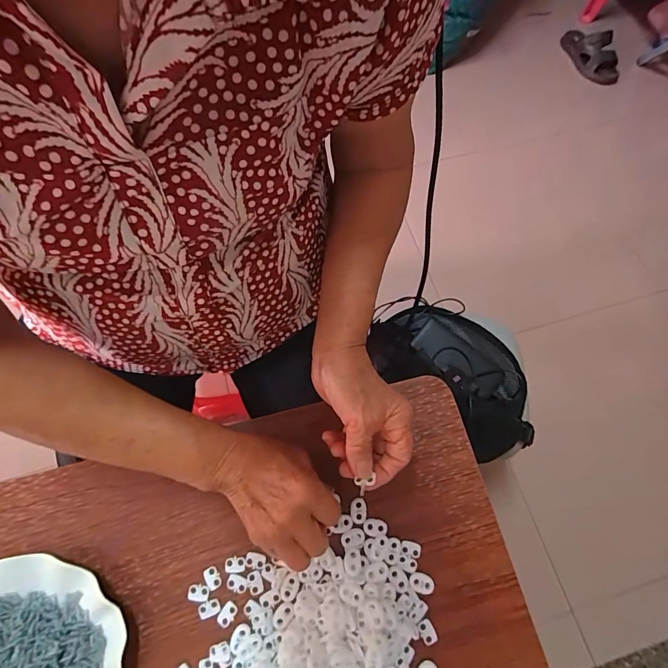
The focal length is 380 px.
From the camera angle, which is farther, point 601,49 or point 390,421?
point 601,49

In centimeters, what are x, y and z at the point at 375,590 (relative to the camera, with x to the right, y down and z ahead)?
(3.7, 22.8, 33.4)

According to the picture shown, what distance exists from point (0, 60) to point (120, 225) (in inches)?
3.52

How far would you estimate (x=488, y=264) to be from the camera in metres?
2.248

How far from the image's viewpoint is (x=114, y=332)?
0.303 m

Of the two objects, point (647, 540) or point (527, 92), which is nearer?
point (647, 540)

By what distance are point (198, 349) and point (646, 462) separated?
195.8 cm

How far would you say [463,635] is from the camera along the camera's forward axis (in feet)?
1.100

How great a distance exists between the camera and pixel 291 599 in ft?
1.114

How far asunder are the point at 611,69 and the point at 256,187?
1.680 metres

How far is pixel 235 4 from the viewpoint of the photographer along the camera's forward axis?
151mm

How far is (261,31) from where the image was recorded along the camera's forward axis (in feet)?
0.602

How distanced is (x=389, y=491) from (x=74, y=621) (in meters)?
0.295

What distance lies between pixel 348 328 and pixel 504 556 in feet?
0.877

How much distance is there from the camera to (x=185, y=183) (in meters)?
0.226

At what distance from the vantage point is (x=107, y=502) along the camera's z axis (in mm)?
371

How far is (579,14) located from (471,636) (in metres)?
2.131

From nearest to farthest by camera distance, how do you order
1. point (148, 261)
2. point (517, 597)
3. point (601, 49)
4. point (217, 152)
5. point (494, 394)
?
point (217, 152), point (148, 261), point (517, 597), point (494, 394), point (601, 49)

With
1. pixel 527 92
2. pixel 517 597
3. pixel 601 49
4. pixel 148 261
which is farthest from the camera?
pixel 527 92

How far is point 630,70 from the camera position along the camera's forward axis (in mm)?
1416

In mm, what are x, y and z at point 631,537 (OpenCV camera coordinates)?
(1188, 811, 1502)

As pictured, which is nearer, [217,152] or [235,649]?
[217,152]

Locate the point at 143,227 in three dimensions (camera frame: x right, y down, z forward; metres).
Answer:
(-0.116, -0.065, 0.229)
